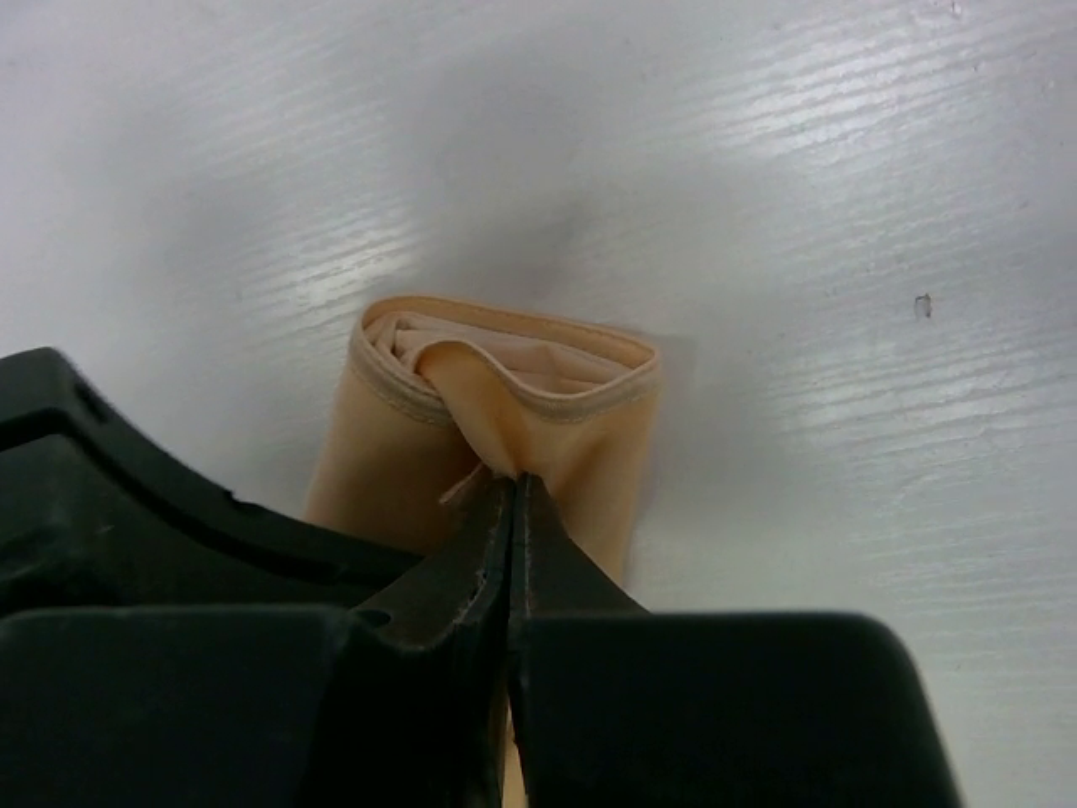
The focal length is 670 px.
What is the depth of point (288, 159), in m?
0.16
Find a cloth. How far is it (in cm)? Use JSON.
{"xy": [458, 391], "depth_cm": 13.7}
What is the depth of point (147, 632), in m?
0.03
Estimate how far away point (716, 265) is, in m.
0.14
